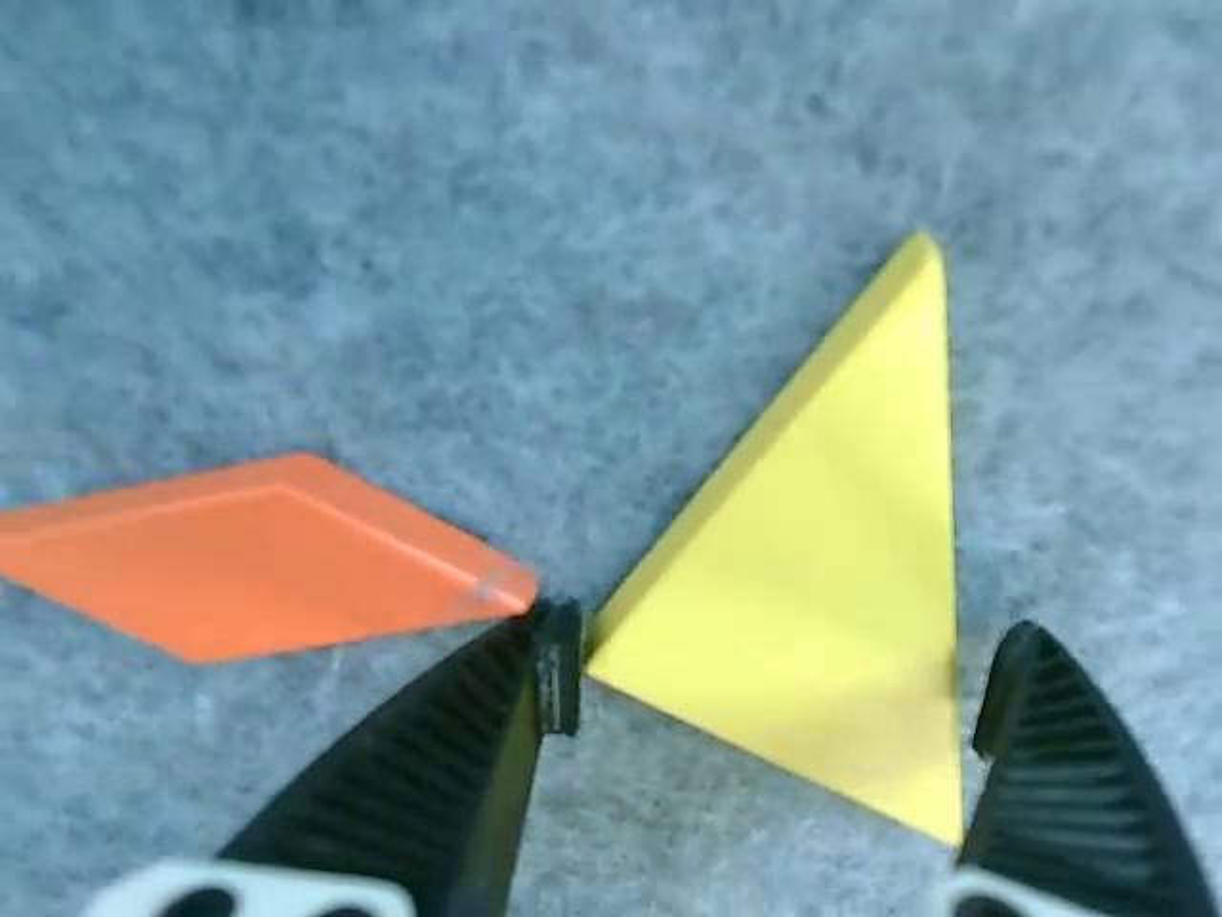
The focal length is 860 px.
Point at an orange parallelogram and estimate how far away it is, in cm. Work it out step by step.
Location: (251, 554)
Edge pixels: (36, 593), (453, 527)
Size in pixels = sqrt((453 - 36)**2 + (593 - 527)**2) = 422 px
True size ~ 5.4 cm
Depth = focal length * true size / size in pixels = 860 * 5.4 / 422 = 11.0 cm
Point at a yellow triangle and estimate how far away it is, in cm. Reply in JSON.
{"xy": [821, 554], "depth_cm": 10.0}
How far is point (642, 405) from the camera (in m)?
0.103
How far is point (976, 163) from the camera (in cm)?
8.7
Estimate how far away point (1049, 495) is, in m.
0.106
